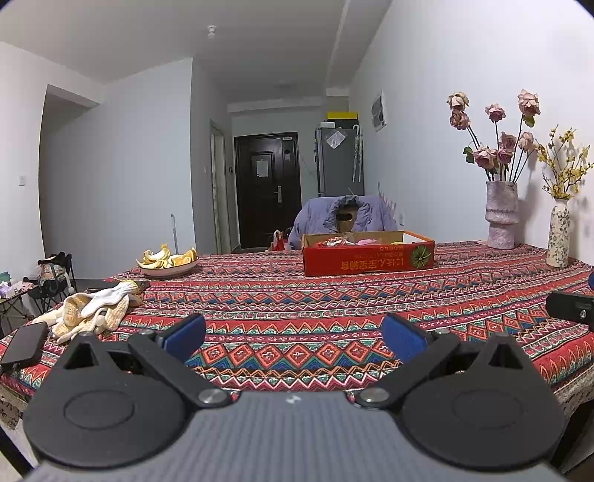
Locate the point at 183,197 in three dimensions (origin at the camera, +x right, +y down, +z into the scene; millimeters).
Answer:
(-1223, -546, 2816)

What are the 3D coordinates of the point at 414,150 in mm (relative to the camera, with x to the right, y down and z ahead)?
(834, -682, 1743)

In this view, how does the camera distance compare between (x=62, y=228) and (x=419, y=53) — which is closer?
(x=419, y=53)

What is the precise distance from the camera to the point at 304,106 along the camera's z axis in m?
4.460

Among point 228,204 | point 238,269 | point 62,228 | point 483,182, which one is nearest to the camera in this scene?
point 238,269

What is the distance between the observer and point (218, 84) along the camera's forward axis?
346.8cm

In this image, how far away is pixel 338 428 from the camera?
0.048 m

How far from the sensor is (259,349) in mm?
324

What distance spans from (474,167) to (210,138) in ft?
10.911

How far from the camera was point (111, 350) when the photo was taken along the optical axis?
7.6cm

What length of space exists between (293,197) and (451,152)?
3859mm

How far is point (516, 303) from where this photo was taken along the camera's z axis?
1.175ft

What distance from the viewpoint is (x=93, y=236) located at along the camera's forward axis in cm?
287.2

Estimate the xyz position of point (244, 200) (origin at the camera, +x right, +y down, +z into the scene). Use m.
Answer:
(-0.940, -0.853, 5.001)

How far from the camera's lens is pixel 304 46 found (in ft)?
8.333

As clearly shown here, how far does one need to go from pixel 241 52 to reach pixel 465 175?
2795mm

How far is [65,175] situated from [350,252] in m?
4.008

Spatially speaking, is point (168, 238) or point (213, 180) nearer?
point (168, 238)

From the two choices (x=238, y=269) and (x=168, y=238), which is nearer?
(x=238, y=269)

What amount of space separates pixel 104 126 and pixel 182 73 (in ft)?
3.971

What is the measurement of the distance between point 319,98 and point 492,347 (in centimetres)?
495.1

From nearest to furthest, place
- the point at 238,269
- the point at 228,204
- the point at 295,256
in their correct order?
the point at 238,269 → the point at 295,256 → the point at 228,204

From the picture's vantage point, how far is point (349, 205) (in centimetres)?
153.0
